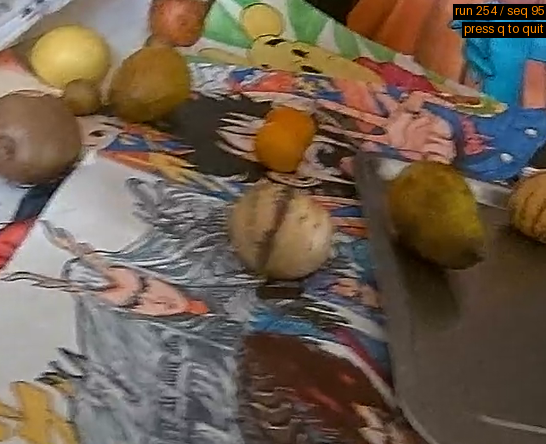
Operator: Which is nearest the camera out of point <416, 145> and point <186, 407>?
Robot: Point <186, 407>.
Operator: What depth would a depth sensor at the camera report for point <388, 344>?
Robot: 10.7 inches.
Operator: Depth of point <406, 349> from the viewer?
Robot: 10.3 inches.
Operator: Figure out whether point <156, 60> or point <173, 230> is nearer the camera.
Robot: Point <173, 230>.
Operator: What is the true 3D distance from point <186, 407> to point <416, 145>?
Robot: 15.3 inches.
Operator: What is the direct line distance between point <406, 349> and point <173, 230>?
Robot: 5.0 inches.
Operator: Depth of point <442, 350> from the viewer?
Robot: 11.4 inches.
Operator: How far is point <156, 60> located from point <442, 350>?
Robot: 11.0 inches.
